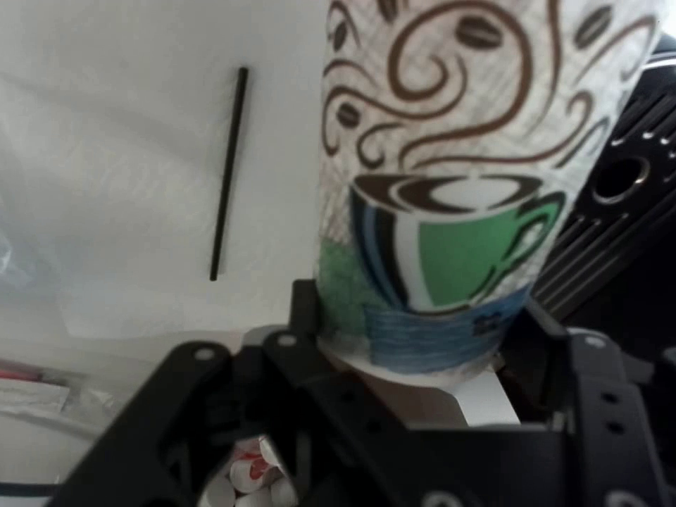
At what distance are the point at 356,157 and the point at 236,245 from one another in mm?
186

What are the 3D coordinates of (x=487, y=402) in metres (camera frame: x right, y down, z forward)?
(0.124, 0.124, 0.435)

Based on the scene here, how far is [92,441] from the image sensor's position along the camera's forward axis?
1.242 feet

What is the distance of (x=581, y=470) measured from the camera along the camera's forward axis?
0.251ft

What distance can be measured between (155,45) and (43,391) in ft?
0.79

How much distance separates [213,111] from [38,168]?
8.3 centimetres

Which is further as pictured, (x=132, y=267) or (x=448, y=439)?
(x=132, y=267)

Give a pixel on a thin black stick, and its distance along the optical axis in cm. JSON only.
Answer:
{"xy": [229, 176], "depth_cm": 24.8}

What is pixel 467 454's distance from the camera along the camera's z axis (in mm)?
90

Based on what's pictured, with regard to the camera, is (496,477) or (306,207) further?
(306,207)

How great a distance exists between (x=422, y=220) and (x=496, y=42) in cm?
3.7

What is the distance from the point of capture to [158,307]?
29.8 cm

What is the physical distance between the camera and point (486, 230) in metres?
0.11

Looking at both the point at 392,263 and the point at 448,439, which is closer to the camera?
the point at 448,439

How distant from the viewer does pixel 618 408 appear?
95mm

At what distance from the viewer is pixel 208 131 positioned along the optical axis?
231 mm

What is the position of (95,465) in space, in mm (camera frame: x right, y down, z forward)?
(-39, 34, 81)

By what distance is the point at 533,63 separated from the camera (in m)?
0.08
